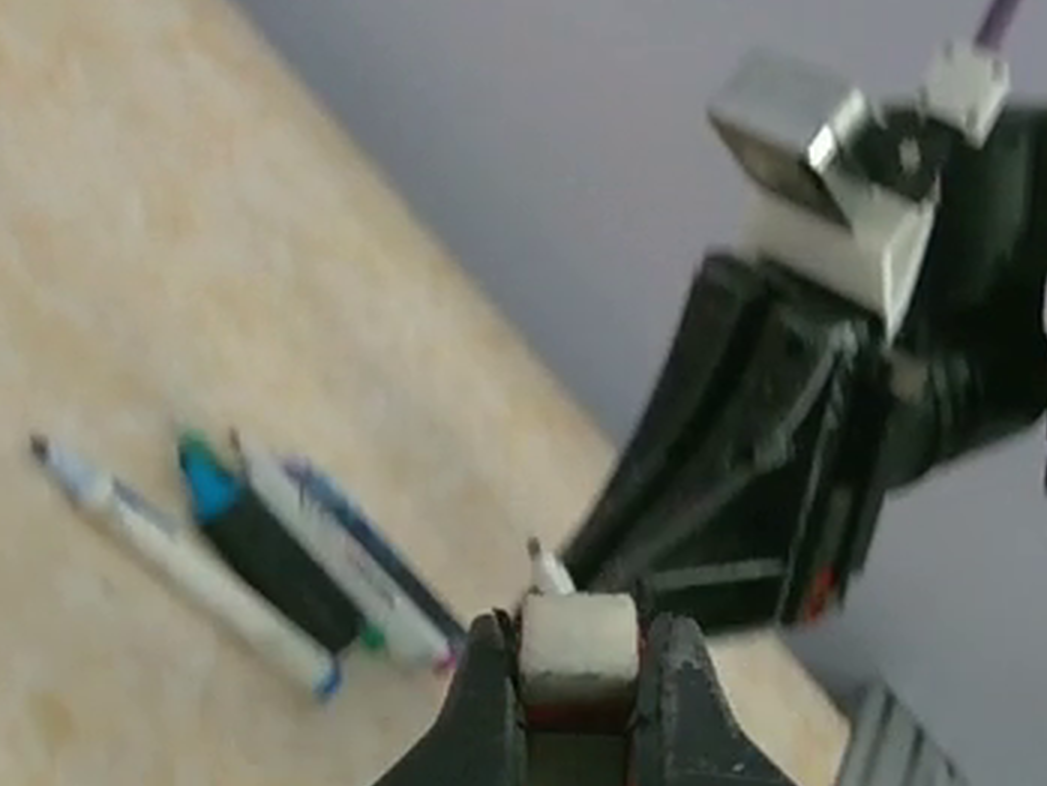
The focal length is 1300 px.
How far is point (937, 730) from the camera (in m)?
0.847
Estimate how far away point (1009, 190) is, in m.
0.394
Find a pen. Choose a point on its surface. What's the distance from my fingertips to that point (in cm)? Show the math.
Where the fingertips would meet: pixel (597, 646), depth ≈ 14.9 cm
Pen: pixel (130, 520), depth ≈ 45.8 cm
Ahead = object depth - fingertip depth = 45.8 - 14.9 = 30.9 cm
Right of the fingertips ≈ -16.5 cm
Down from the fingertips ≈ -0.4 cm
Total distance = √(ahead² + right² + down²) = √(30.9² + (-16.5)² + (-0.4)²) = 35.0 cm
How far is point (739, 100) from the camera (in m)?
0.348
